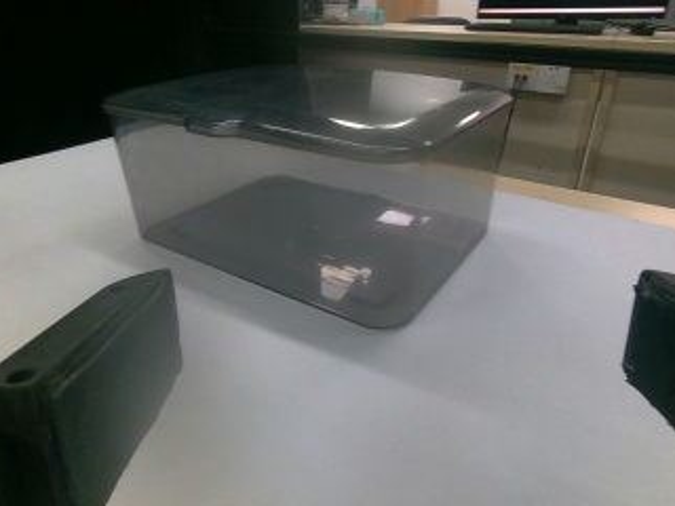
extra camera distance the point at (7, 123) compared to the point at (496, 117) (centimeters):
77.9
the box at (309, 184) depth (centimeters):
22.7
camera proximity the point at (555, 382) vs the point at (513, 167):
point at (555, 382)
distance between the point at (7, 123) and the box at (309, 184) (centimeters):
113.1
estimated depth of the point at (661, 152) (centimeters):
125.9
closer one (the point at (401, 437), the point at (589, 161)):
point at (401, 437)
